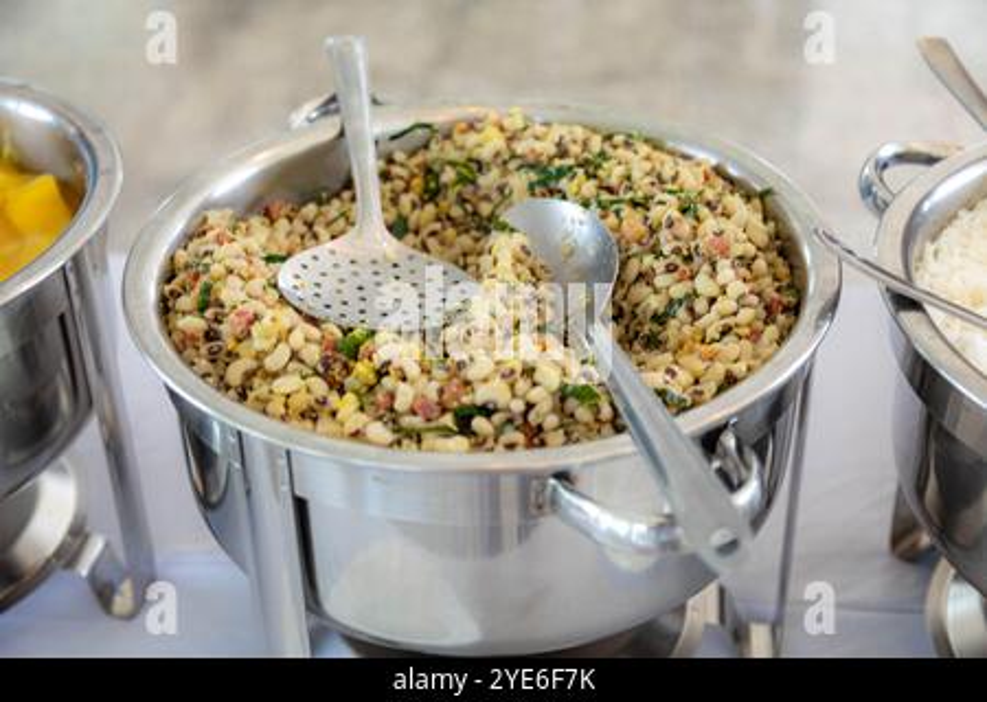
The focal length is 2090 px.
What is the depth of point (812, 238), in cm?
116.3
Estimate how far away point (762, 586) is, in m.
1.311
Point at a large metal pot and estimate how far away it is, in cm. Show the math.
Pixel: (461, 507)
Edges: (185, 435), (777, 474)
Apparent size = √((777 - 185)² + (474 - 435)²) = 593 px
Real size ≈ 30.3 cm
Depth = focal length · real size / apparent size = 2090 · 30.3 / 593 = 106.8 cm
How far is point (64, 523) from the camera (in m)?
1.372
